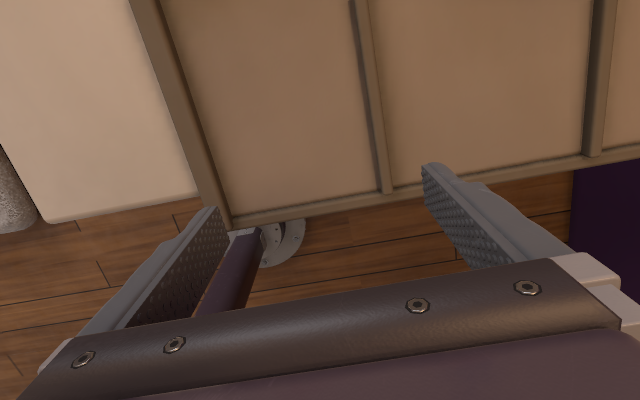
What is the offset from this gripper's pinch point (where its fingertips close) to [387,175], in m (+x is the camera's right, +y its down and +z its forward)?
(0.075, -0.030, 0.193)

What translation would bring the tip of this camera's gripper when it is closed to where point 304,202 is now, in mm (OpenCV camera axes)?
(-19, 0, 225)

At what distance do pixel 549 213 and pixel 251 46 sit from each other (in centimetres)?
125.0

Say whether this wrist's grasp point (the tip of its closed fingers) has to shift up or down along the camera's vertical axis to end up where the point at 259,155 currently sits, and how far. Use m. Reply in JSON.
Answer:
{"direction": "up", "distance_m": 0.054}

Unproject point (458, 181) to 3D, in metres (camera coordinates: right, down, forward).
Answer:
(0.059, -0.008, 0.144)

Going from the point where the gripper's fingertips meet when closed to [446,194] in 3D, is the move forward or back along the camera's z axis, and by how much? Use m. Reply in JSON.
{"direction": "back", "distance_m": 0.047}

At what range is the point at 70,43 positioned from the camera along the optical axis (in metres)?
0.362

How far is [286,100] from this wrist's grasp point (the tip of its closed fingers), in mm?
214

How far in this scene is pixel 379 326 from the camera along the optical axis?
63mm

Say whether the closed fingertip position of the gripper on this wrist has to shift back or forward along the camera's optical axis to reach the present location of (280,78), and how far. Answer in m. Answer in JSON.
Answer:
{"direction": "forward", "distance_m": 0.171}

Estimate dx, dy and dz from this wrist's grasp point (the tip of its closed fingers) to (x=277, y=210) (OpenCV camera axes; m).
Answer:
(-0.053, 0.010, 0.228)

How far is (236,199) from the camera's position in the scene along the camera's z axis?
1.348 feet

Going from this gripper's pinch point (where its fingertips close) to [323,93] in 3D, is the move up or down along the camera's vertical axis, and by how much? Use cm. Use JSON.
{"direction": "up", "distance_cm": 11.7}

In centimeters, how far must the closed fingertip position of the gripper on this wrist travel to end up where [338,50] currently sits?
22.4

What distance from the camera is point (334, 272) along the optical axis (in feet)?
4.328

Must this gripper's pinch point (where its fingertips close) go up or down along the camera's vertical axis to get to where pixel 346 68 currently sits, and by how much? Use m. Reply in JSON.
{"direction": "up", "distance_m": 0.140}

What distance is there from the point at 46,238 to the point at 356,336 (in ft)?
5.319

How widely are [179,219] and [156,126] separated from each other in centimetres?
92.6

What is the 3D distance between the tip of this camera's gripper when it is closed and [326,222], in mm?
1055

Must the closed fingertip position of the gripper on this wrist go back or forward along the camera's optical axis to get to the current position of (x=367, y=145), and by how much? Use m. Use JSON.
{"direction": "forward", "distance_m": 0.196}
